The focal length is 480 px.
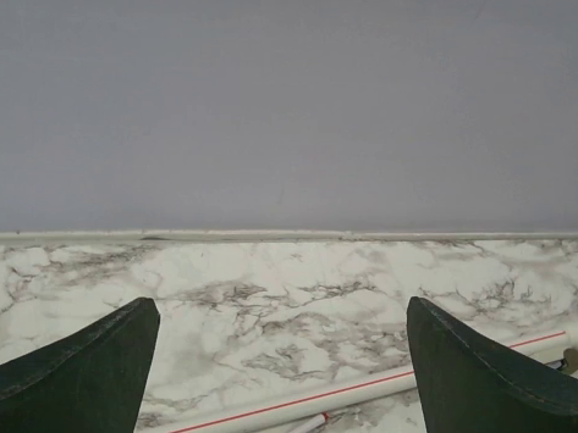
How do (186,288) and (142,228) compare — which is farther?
(142,228)

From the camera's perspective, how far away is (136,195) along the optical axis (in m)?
0.56

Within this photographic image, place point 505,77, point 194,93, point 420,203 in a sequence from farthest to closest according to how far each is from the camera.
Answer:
point 420,203, point 505,77, point 194,93

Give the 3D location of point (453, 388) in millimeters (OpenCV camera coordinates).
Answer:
(36, 38, 102)

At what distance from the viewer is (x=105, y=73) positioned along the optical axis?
0.43 meters

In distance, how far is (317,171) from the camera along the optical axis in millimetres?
568

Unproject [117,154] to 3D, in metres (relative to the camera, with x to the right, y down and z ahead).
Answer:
(-0.178, -0.064, 0.509)

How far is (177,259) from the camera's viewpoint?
586 millimetres

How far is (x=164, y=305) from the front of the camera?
0.54 metres

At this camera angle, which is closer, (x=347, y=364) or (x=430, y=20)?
(x=430, y=20)

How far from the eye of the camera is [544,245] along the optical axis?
0.72 metres

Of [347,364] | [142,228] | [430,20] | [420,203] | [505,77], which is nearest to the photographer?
[430,20]

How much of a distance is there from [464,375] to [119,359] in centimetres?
8.1

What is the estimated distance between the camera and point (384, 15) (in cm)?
42.4

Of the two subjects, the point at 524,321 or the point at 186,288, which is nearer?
the point at 186,288

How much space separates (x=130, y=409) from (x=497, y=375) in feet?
0.30

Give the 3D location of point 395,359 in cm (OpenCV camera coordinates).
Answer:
(12.4, 16.7, 54.7)

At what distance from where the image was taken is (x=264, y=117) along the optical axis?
49.7cm

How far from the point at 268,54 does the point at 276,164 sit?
14.0cm

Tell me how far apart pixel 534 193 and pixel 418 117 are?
25.7 centimetres

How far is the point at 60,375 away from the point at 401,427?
1.573ft

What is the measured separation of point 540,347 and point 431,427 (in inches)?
20.80

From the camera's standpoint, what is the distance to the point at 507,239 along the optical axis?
2.329 ft
